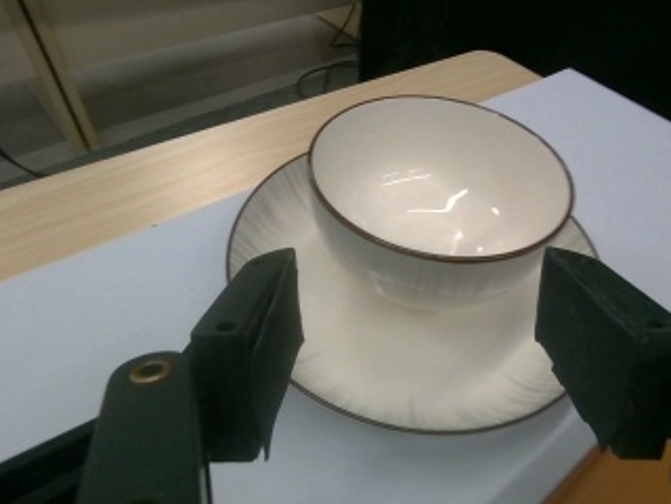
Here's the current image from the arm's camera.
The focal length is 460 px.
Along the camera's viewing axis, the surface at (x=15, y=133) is 143.2 centimetres out.
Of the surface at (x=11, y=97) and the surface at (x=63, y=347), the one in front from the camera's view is the surface at (x=63, y=347).
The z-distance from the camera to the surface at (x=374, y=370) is 19.9 centimetres.
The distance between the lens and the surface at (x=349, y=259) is 18.5 centimetres.
